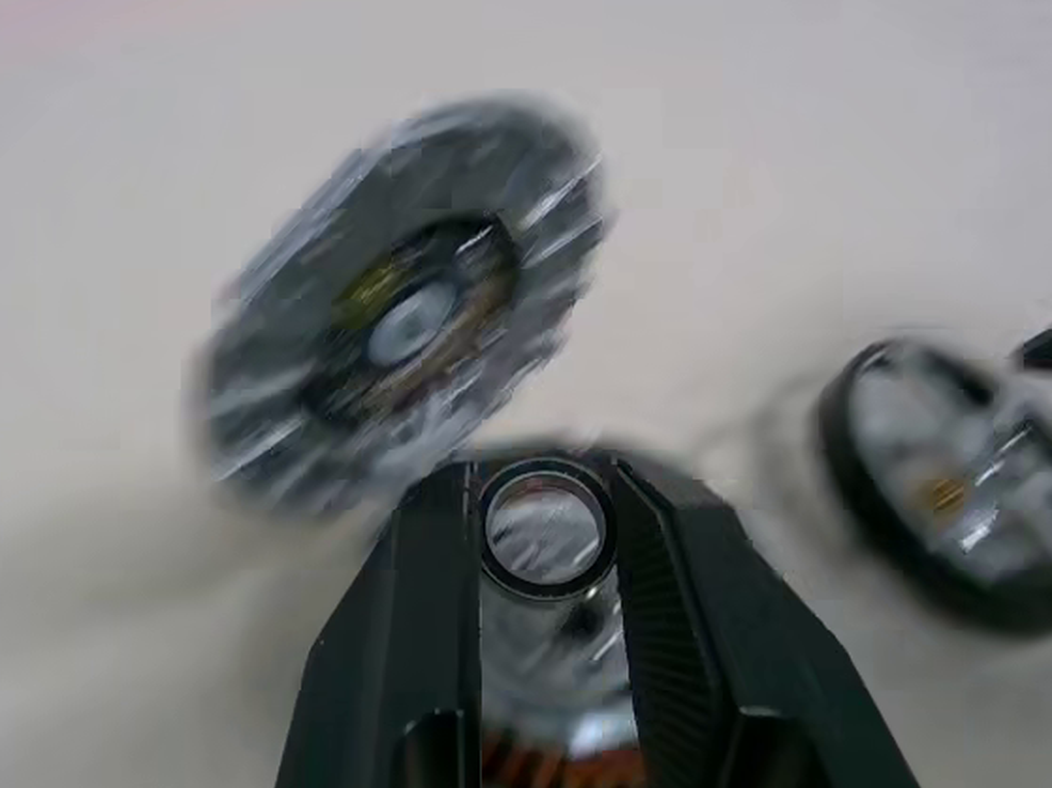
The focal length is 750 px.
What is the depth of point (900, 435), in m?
0.208
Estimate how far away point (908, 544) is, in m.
0.176
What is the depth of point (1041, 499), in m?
0.192
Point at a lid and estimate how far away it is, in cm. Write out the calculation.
Position in the image: (426, 279)
Edges: (226, 480), (576, 130)
Size in the image = sqrt((576 - 226)^2 + (480 - 130)^2) = 495 px
Real size: about 8.8 cm
Depth = focal length * real size / size in the image = 750 * 8.8 / 495 = 13.3 cm
